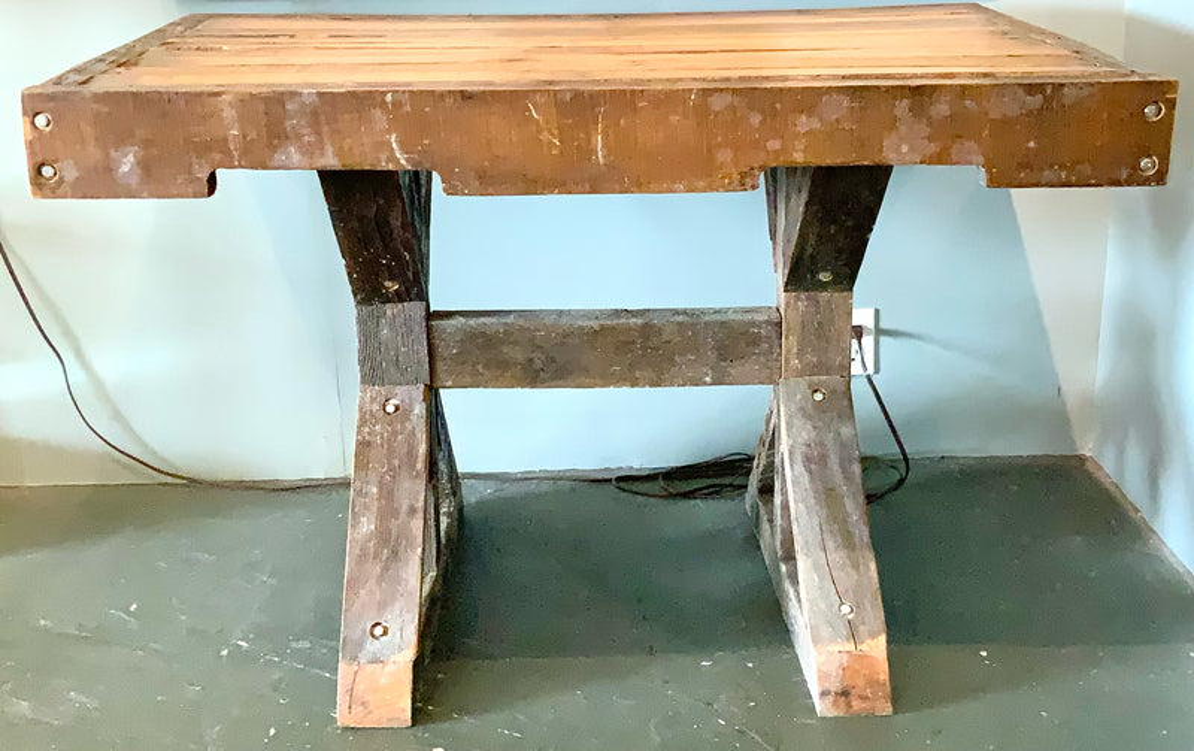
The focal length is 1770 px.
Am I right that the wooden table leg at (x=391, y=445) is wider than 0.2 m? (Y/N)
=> N
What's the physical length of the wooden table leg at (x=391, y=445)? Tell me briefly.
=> I'd say 0.68 m.
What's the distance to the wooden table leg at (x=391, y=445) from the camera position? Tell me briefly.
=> The depth is 2.21 m.
